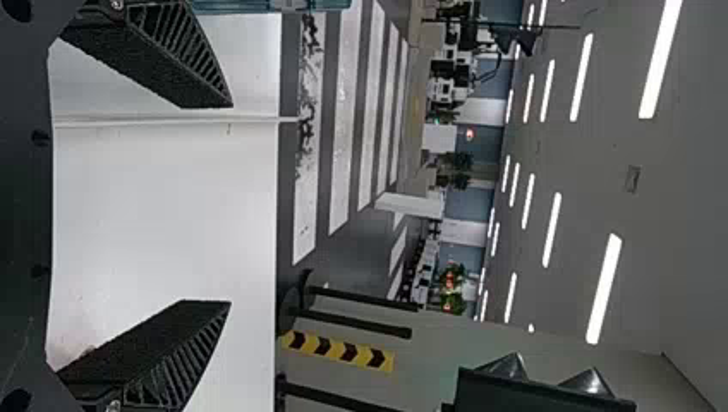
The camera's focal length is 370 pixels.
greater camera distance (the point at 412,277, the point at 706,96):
the point at 412,277
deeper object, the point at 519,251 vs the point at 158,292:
the point at 519,251
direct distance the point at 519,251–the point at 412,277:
280 centimetres
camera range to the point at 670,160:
296 centimetres
